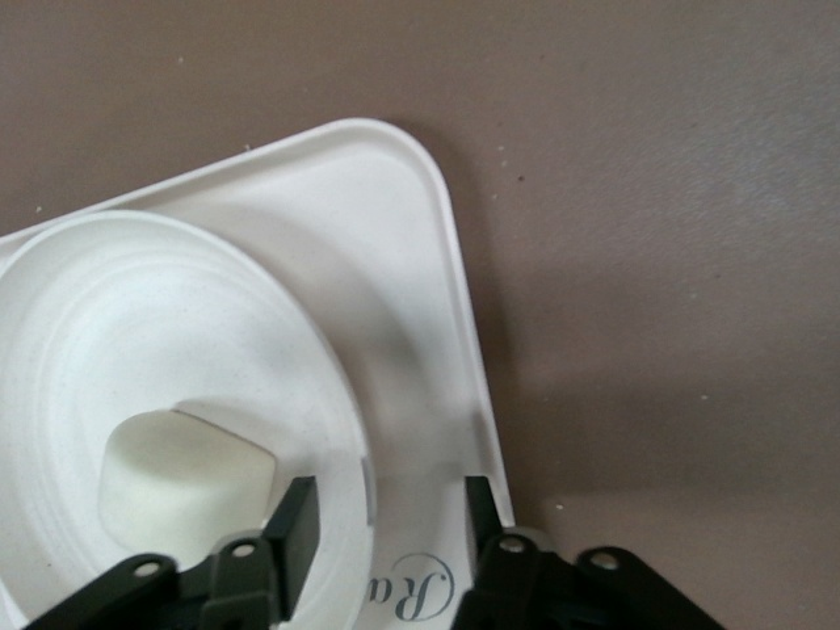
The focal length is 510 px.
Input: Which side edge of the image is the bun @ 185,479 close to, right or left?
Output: left
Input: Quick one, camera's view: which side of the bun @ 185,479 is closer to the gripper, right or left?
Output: right
